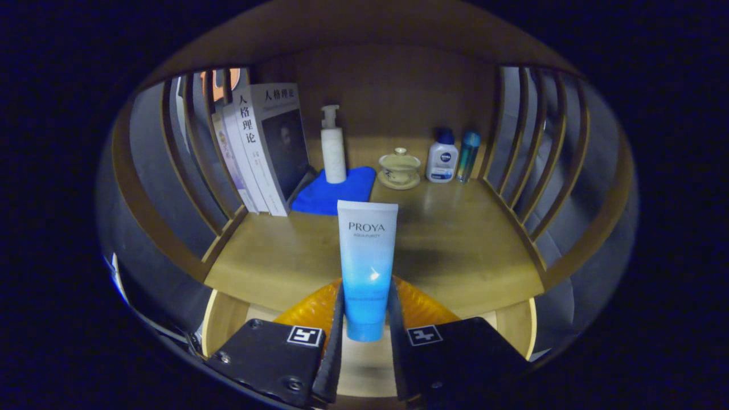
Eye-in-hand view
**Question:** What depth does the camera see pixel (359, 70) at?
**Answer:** Around 24.0cm.

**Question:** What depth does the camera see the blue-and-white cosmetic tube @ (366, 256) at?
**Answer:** Around 11.6cm.

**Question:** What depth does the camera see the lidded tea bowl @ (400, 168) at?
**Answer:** Around 32.6cm.

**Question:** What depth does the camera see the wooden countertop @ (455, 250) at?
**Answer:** Around 23.0cm.

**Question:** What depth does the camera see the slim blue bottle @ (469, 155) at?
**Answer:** Around 33.3cm.

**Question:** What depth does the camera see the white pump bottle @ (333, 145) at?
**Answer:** Around 32.0cm.

